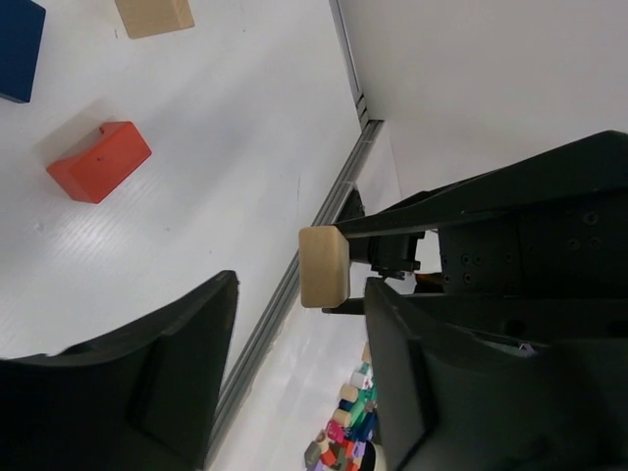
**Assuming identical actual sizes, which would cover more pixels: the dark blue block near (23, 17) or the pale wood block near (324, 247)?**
the pale wood block

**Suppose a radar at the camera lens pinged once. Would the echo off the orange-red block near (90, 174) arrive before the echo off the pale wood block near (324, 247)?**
no

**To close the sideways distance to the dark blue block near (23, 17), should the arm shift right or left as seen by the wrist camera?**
left

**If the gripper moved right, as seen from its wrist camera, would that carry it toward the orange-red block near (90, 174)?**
no

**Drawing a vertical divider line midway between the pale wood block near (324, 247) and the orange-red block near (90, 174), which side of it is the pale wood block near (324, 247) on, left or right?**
right

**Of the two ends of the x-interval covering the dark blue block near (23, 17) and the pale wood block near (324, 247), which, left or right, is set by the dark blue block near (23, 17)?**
left

